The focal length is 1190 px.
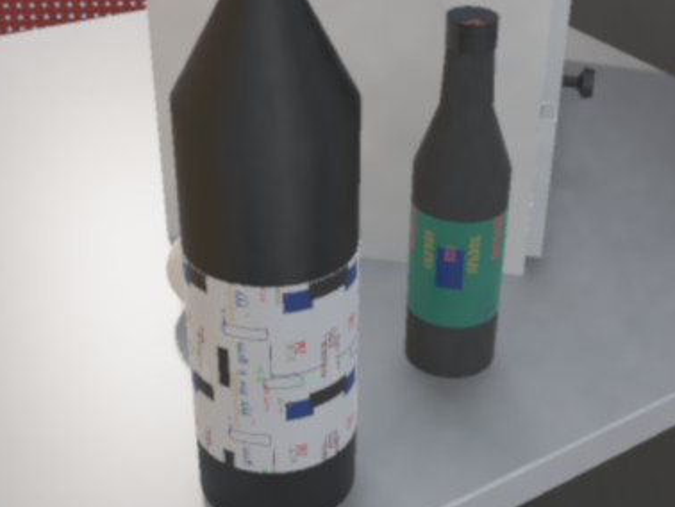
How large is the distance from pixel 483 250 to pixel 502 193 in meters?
0.037

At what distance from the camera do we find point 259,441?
616 mm

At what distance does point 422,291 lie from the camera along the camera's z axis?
2.420ft

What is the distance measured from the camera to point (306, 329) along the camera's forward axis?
22.99 inches

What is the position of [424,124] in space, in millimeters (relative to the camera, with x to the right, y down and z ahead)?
(60, -89, 822)

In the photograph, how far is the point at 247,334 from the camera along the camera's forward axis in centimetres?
58.2

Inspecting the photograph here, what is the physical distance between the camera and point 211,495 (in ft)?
2.156

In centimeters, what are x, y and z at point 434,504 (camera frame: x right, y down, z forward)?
(5.4, 14.1, 66.2)

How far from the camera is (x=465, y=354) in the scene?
752 mm

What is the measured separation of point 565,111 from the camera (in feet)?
3.656

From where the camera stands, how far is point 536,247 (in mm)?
867

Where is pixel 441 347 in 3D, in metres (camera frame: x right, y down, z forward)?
(0.066, 0.059, 0.750)

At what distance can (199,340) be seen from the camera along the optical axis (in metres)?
0.604
